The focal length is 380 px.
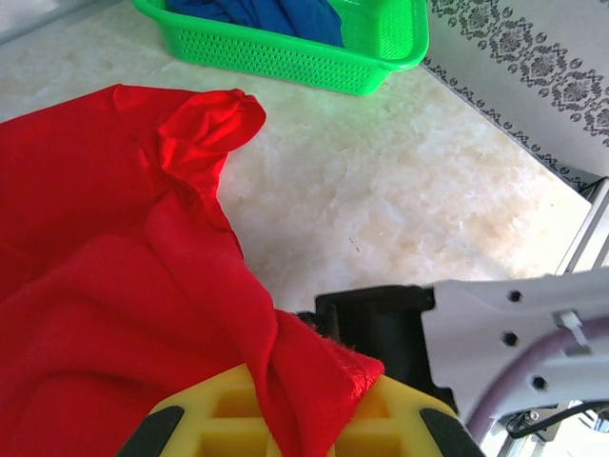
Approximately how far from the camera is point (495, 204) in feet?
1.71

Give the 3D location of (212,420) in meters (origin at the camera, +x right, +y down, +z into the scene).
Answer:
(-0.014, 0.031, 0.061)

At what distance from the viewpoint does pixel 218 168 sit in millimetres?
451

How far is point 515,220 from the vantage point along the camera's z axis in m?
0.52

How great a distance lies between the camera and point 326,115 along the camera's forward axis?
525 mm

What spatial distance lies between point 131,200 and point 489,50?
56.8 centimetres

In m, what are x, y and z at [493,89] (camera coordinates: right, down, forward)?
(0.323, -0.234, 0.614)

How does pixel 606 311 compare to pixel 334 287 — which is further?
pixel 334 287

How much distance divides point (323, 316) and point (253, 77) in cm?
41.4

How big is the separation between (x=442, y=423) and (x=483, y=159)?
1.860ft

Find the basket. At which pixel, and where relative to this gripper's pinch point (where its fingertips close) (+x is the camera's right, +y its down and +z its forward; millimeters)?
(285, 52), offset (-16, -254, 365)

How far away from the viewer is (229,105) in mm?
469

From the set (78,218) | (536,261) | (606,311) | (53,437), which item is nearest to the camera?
(606,311)

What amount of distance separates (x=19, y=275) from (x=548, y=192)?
2.197 ft

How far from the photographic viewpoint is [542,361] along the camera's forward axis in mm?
145

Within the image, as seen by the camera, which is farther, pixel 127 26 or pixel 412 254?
pixel 127 26

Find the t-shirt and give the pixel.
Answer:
(105, 267)

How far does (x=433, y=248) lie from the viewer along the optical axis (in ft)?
1.56

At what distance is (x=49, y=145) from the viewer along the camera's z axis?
38.8cm
